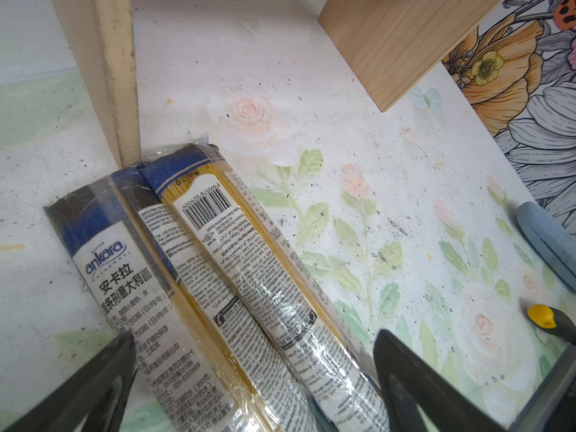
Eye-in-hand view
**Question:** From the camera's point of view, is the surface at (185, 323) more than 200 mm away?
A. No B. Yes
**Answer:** A. No

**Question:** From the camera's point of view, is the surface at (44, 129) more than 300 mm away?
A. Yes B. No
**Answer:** B. No

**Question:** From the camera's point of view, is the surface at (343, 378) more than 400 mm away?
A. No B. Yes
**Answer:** A. No

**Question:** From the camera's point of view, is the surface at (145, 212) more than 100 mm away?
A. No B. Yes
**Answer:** B. Yes

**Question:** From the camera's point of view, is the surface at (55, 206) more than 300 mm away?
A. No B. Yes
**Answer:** A. No

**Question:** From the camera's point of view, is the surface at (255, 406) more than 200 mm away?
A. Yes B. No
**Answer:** B. No

